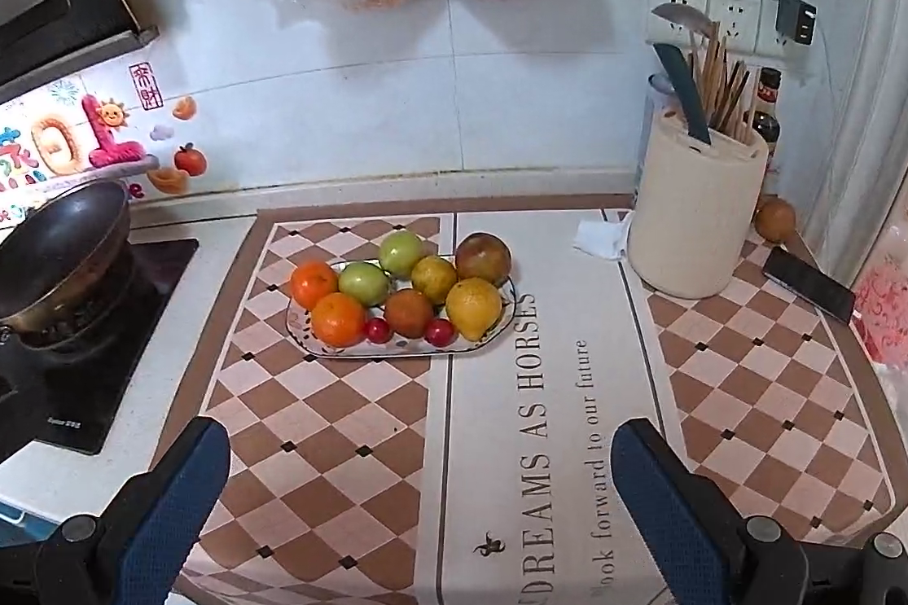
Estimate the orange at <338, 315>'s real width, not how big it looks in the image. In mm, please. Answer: About 62 millimeters, judging by the image.
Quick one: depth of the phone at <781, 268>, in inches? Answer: 22.7 inches, roughly.
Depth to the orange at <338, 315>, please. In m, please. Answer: Roughly 0.554 meters from the viewpoint.
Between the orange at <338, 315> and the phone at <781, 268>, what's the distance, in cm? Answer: About 60.7 centimeters.
